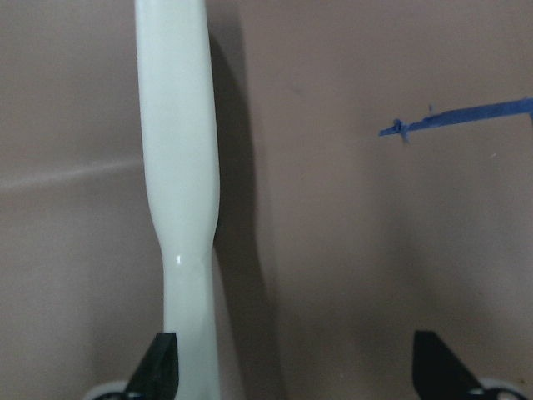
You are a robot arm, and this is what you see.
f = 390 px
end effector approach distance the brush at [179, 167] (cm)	4.6
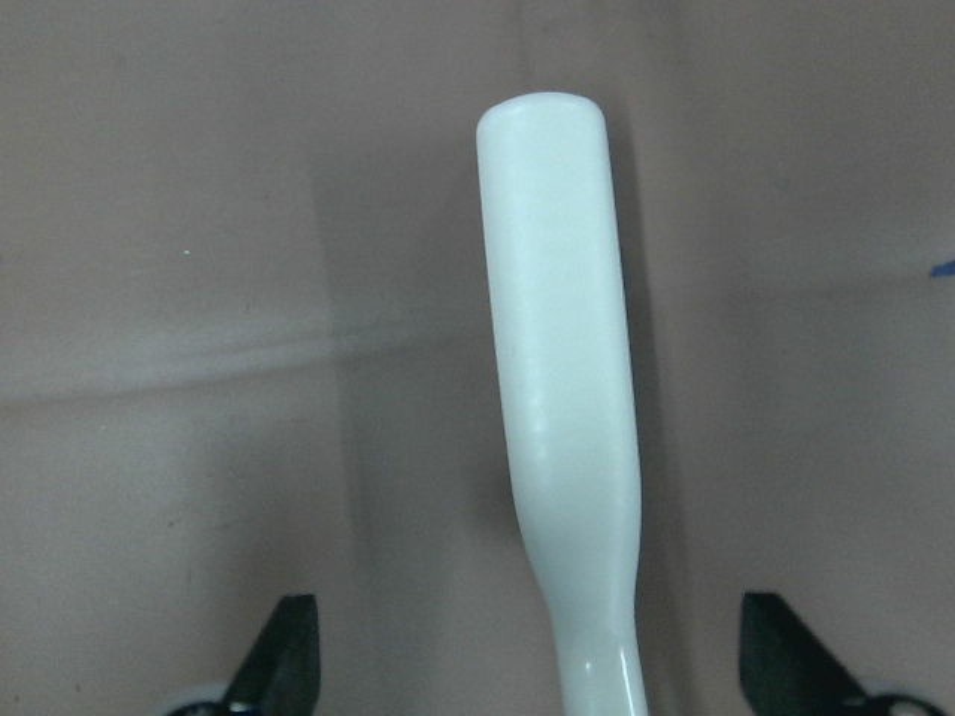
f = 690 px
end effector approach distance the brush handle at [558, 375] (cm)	4.4
